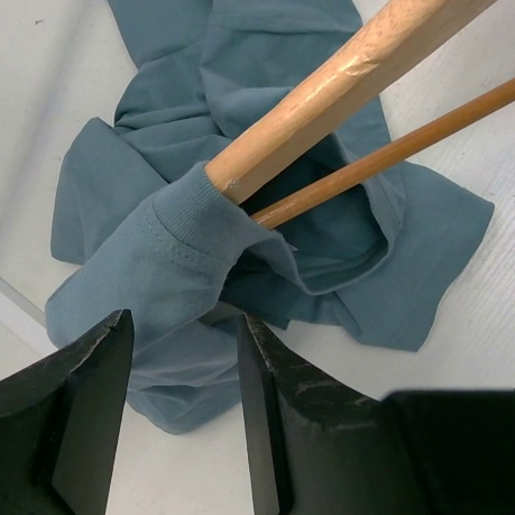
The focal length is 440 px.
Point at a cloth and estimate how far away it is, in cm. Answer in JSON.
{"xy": [368, 263], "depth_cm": 31.1}
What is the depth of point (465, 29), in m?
0.306
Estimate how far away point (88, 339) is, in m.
0.117
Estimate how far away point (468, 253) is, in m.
0.298
